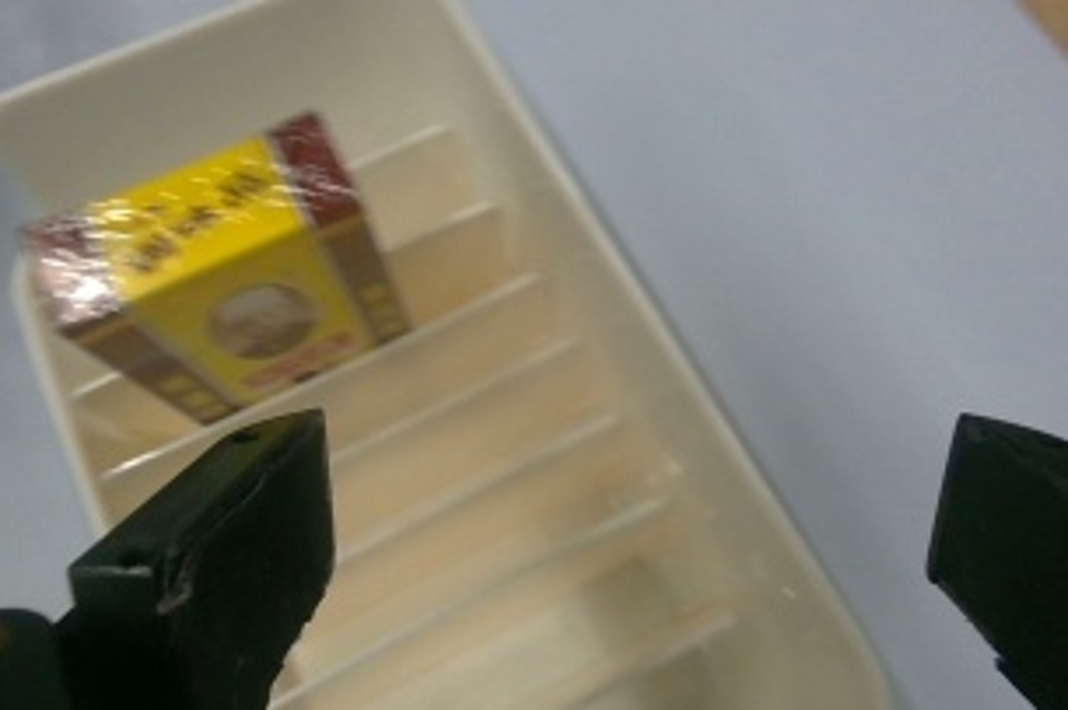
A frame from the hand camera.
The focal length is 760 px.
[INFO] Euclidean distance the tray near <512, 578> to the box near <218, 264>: 12.3 cm
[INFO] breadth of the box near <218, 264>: 5.8 cm
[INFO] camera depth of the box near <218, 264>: 14.0 cm
